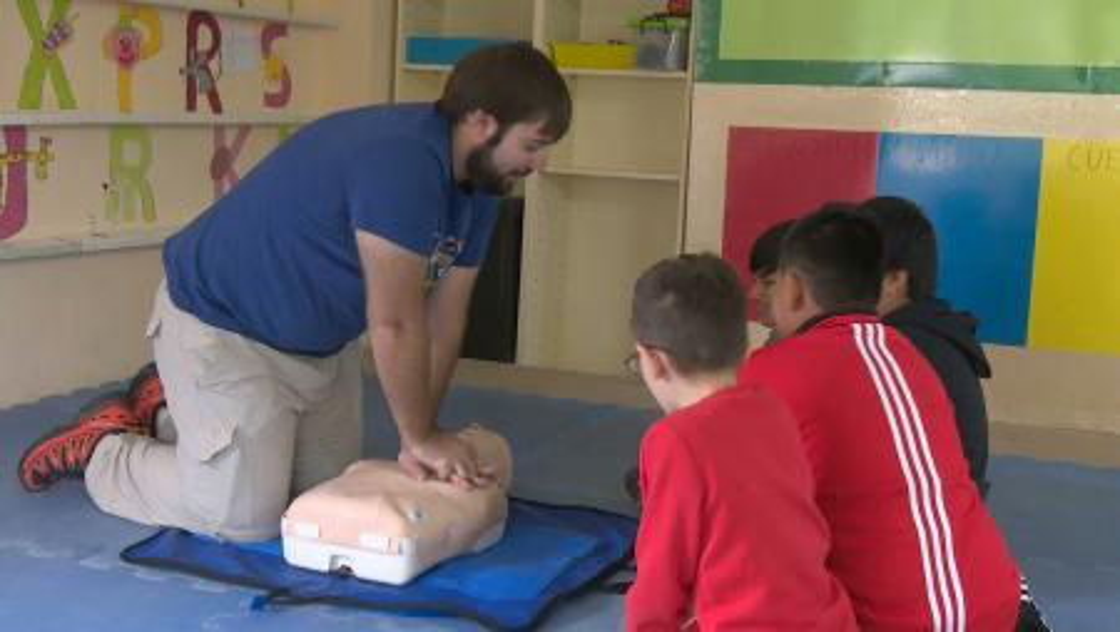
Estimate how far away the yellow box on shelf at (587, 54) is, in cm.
462.9
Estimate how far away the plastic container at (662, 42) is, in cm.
450.4
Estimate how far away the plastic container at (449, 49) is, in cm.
483.2
